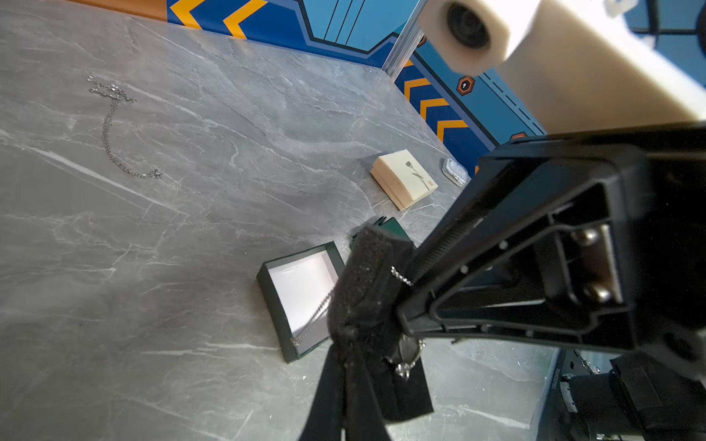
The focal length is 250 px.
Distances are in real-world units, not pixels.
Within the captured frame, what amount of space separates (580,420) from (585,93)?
451mm

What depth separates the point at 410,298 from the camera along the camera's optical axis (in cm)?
9.9

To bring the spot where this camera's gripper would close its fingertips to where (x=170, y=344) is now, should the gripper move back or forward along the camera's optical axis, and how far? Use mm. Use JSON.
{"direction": "forward", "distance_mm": 94}

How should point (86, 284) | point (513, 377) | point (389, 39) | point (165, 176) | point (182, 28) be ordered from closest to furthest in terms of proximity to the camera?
point (86, 284) < point (165, 176) < point (513, 377) < point (182, 28) < point (389, 39)

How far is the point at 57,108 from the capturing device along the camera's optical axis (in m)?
0.239

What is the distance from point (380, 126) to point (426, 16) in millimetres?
456

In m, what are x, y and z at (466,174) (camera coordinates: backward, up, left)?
(-0.576, 0.091, -0.282)

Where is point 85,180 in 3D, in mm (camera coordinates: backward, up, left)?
(-219, 30, 230)

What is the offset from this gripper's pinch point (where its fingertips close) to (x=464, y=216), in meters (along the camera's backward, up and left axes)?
(-0.015, 0.050, -0.053)

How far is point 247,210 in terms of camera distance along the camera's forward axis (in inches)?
11.00

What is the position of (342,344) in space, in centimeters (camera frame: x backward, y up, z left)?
(-9.1, -4.4, 0.1)

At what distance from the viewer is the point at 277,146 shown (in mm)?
355

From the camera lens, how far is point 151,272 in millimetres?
207

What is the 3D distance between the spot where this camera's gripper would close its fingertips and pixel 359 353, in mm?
12

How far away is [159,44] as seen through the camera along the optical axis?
350mm

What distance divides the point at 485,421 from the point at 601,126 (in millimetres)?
323

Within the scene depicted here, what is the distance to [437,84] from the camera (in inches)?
27.83

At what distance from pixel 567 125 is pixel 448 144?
26.26 inches

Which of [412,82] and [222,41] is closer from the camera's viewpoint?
[222,41]

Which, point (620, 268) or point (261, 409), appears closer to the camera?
point (620, 268)

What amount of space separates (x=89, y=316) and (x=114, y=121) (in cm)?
19.1

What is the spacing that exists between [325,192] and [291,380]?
215 millimetres

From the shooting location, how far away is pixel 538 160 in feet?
0.319

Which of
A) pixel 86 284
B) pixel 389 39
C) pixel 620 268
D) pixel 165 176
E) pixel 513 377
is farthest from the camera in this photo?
pixel 389 39

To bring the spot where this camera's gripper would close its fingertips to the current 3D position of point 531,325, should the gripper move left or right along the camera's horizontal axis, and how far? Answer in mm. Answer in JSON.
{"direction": "right", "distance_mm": 70}

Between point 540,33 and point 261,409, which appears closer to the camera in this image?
point 540,33

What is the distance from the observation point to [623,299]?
8.1 cm
